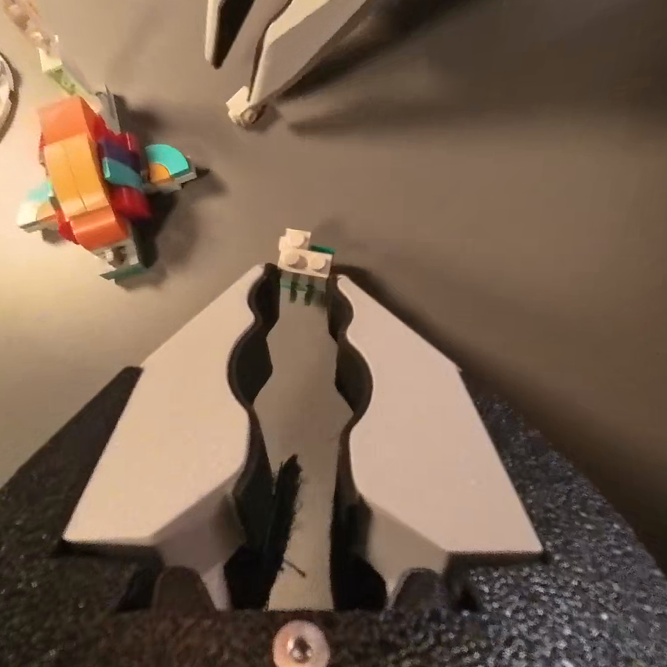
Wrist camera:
Prompt: Tell me the distance from the viewpoint to the spot at (600, 386). Answer in centimetres.
Response: ~15.6 cm

Prompt: Tell me the distance from the viewpoint to the spot at (93, 91). Answer in centimetres.
Response: ~17.5 cm

Prompt: Tell me the distance from the viewpoint to the spot at (654, 546). Answer in centimetres.
Response: ~14.8 cm

Prompt: Tell me the distance from the viewpoint to the spot at (494, 114). Answer in centimetres.
Response: ~17.4 cm

